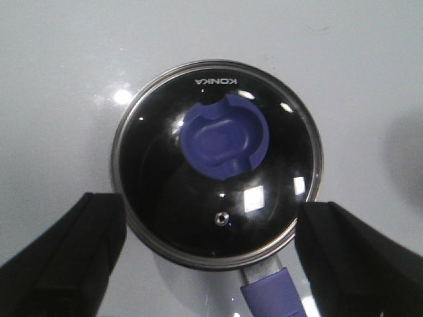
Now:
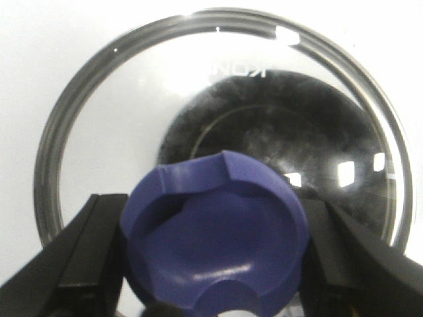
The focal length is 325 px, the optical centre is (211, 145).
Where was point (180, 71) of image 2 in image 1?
[126, 88]
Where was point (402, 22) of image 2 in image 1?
[299, 49]
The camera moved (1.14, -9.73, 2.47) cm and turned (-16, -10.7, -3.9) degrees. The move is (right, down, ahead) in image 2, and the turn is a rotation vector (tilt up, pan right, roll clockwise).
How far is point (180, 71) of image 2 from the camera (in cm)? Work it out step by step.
In image 1: (126, 88)
Lens distortion: small
Corrected for the turn = (126, 88) rotated by (16, 10.7, 3.9) degrees = (191, -14)
Parallax in y = -14 − 71 = -85 px
Pixels from centre = -14 − 145 = -159 px
Depth = (focal length × move down − pixels from centre × move ahead) / parallax = (325 × (-9.73) − (-159) × 2.47) / (-85) = (-3162.25 − (-392.73)) / (-85) = -2769.52 / (-85) = 32.6 cm
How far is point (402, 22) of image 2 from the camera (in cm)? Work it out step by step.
In image 1: (299, 49)
Lens distortion: small
Corrected for the turn = (299, 49) rotated by (16, 10.7, 3.9) degrees = (399, -65)
Parallax in y = -65 − 22 = -87 px
Pixels from centre = -65 − 145 = -210 px
Depth = (focal length × move down − pixels from centre × move ahead) / parallax = (325 × (-9.73) − (-210) × 2.47) / (-87) = (-3162.25 − (-518.7)) / (-87) = -2643.55 / (-87) = 30.4 cm
